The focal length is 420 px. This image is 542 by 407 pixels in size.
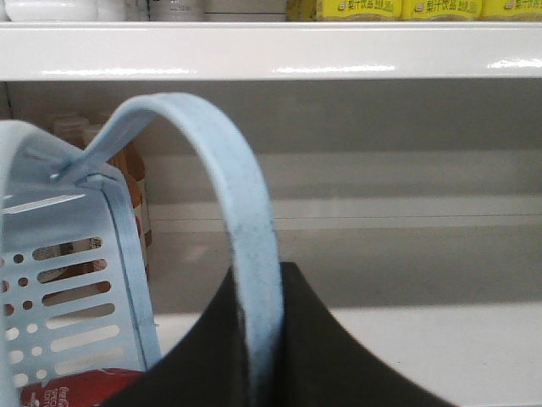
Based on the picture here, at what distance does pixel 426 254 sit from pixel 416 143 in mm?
163

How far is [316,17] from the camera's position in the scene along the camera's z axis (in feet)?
1.15

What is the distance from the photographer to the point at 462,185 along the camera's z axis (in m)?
0.65

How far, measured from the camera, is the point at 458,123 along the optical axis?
61.7 cm

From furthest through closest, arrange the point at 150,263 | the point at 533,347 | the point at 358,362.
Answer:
1. the point at 150,263
2. the point at 533,347
3. the point at 358,362

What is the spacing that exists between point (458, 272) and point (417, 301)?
4.02 inches

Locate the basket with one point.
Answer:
(76,281)

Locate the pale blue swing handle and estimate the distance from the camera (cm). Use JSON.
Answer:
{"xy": [240, 221], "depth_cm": 8.6}

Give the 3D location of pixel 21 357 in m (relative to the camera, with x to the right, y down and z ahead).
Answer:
(-0.157, 0.113, 0.277)

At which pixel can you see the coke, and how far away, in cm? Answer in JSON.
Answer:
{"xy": [71, 393], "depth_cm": 27.6}

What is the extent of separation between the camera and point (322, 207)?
25.84 inches

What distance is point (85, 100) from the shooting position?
0.60 meters

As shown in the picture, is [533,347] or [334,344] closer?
[334,344]

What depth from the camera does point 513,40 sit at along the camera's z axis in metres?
0.24

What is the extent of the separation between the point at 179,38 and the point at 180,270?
358 mm

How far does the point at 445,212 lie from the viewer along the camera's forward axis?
0.67 m

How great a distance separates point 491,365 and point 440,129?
34.0 centimetres

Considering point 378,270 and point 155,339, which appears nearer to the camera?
point 155,339

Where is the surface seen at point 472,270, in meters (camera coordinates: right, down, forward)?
(0.281, 0.113, 0.560)

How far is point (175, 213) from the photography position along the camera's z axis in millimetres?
641
